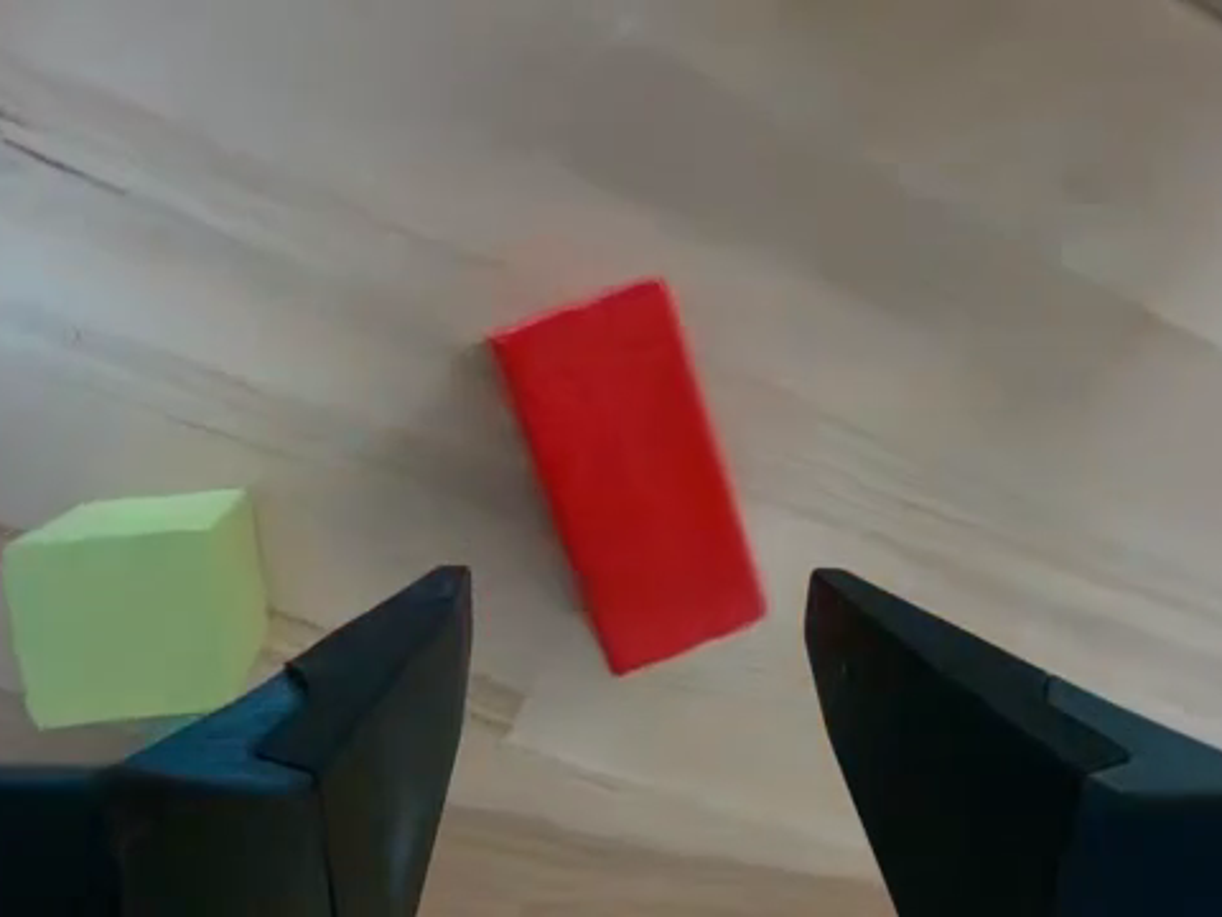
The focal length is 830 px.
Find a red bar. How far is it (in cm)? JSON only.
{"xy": [625, 472], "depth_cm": 13.0}
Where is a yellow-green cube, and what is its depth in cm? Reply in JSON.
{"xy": [133, 604], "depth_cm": 12.1}
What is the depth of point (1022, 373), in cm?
16.5
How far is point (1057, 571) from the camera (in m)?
0.17
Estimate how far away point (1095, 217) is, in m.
0.16
